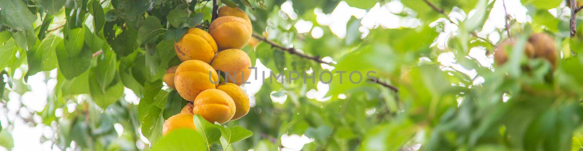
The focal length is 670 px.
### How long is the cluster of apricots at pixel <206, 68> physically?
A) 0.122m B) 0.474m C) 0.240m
A)

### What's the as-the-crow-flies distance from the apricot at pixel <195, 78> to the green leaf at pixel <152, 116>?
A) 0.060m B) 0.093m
B)

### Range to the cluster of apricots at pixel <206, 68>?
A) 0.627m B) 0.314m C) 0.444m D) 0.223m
A)

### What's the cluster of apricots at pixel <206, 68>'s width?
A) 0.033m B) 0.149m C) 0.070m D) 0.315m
C)

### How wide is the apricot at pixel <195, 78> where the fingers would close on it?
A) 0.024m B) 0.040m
B)

